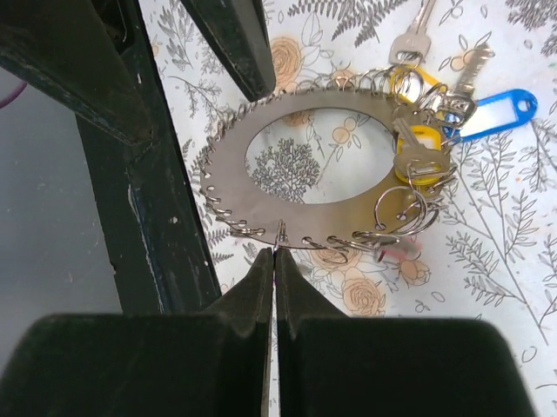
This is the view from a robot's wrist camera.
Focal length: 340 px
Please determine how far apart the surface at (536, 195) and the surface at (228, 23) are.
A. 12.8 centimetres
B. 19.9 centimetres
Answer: B
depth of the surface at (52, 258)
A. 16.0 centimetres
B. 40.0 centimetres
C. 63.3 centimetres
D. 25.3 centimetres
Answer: B
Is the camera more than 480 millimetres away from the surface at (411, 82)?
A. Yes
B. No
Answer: B
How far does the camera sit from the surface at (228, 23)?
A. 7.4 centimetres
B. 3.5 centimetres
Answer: A
